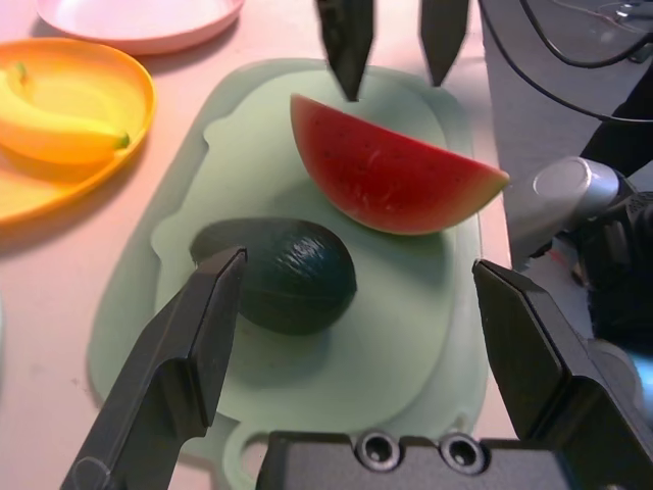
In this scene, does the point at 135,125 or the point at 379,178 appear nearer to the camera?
the point at 379,178

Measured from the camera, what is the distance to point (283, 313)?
17.7 centimetres

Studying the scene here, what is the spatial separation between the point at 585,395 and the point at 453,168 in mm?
150

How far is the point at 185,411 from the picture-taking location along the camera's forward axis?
8.7cm

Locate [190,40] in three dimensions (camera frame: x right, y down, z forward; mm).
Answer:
(-121, -187, 363)

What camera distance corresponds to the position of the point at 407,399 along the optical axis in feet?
0.662

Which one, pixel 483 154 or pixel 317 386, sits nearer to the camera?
pixel 317 386

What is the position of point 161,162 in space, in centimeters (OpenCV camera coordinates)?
(-11.8, -6.1, 29.3)

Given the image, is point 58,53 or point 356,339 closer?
point 356,339

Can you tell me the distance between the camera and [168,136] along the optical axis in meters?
0.309

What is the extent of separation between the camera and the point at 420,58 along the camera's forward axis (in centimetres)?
38.7

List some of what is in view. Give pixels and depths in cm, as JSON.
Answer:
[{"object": "curved yellow banana", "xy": [61, 130], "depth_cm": 26.6}]

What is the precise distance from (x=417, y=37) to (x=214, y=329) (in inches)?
16.22

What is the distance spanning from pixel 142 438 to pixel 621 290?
473 mm

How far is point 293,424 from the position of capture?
0.192 meters

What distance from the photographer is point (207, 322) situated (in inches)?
3.56

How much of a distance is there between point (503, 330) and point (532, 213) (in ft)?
1.552

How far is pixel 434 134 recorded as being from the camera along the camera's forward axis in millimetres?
321
